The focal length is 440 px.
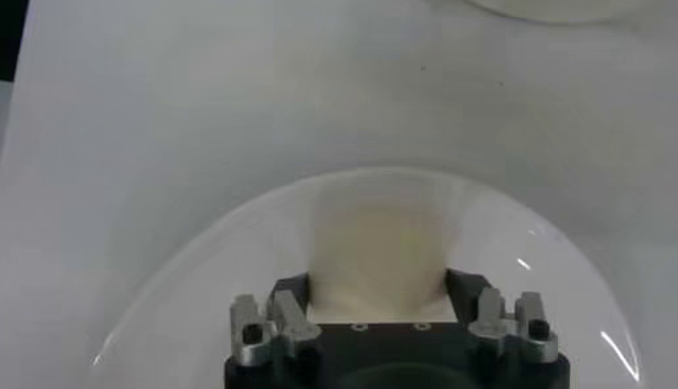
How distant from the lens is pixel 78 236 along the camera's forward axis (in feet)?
0.762

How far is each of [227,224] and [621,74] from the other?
268 mm

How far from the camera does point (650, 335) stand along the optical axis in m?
0.274

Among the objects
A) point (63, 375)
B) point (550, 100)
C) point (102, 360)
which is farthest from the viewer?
point (550, 100)

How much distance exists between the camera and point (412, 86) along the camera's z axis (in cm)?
25.9

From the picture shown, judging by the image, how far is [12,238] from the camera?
228 mm

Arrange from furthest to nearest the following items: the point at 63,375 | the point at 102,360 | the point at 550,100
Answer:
1. the point at 550,100
2. the point at 63,375
3. the point at 102,360

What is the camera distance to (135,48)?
23.8 centimetres

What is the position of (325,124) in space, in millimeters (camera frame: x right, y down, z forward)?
(-8, -40, 251)

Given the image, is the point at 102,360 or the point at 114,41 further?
the point at 114,41

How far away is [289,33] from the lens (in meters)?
0.250

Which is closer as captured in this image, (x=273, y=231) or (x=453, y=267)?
(x=273, y=231)

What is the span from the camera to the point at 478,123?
0.264m

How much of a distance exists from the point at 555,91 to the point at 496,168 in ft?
0.216

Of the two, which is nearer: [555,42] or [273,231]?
[273,231]

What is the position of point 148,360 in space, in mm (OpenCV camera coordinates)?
(-93, 81, 218)

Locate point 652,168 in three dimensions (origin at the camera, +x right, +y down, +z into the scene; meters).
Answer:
(0.210, -0.018, 0.278)

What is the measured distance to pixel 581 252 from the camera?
0.244 m

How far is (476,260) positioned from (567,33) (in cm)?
16.2

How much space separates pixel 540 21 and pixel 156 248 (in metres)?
0.268

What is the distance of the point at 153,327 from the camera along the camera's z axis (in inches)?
8.50

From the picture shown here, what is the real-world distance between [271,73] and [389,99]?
7.0 cm

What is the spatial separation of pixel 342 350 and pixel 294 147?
0.420 feet
